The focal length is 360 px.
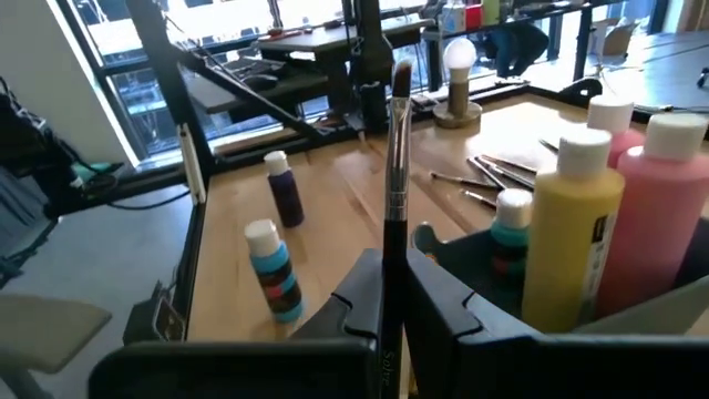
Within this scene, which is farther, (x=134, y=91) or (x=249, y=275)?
(x=134, y=91)

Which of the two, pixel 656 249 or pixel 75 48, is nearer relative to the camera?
pixel 656 249

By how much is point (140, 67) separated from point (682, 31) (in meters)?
5.998

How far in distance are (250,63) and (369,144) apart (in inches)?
29.78

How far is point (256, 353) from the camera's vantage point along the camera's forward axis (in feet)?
0.112

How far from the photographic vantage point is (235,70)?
119.8 cm

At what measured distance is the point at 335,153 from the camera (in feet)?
2.266

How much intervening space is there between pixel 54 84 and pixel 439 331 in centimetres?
385.7

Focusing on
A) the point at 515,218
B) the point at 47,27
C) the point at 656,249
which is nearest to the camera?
the point at 656,249

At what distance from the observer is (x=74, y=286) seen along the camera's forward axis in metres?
1.906

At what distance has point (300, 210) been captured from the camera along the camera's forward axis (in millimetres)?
492

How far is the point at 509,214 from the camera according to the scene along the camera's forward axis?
0.915ft

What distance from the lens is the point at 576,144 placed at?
209mm

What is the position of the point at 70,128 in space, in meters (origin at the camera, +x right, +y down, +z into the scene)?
(-2.476, -0.604, 3.012)

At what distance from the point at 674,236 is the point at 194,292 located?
431mm

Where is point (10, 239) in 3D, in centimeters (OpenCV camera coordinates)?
(-221.7, 25.7, 224.1)

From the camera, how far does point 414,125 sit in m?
0.755

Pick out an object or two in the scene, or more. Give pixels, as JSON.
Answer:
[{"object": "paintbrush", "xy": [394, 144]}]
